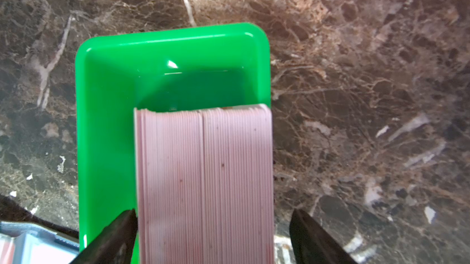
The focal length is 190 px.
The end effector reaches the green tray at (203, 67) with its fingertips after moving 0.2 inches to the left, 2.3 inches up and 2.2 inches forward.
